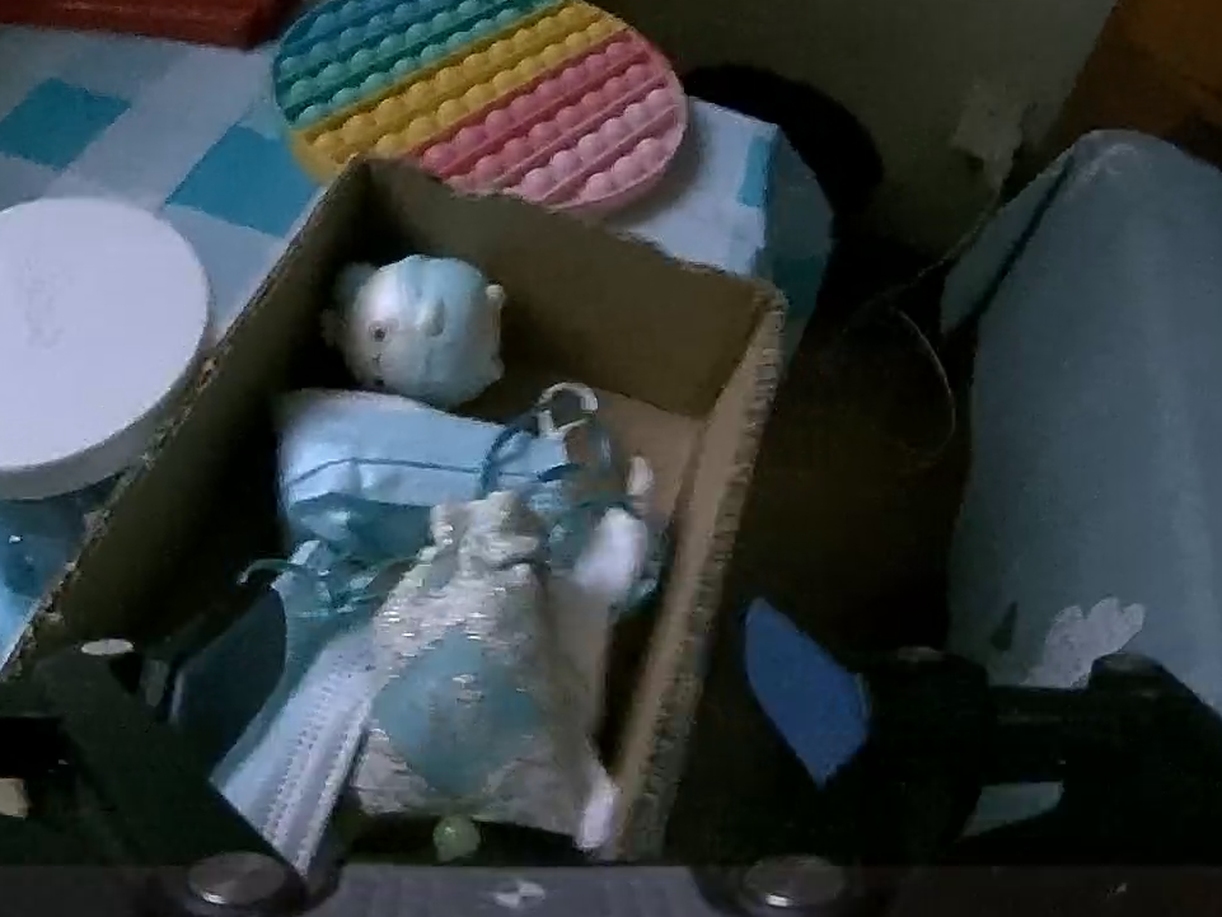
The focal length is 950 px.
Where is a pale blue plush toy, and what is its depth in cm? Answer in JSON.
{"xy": [418, 328], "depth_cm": 26.1}
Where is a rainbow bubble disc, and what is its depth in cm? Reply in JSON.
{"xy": [481, 90], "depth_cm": 41.0}
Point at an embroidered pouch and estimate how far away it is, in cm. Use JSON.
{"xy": [477, 656], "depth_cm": 18.8}
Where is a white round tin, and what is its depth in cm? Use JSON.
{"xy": [37, 352], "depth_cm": 21.5}
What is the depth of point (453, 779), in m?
0.182
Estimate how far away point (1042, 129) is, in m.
0.985
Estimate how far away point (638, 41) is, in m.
0.454
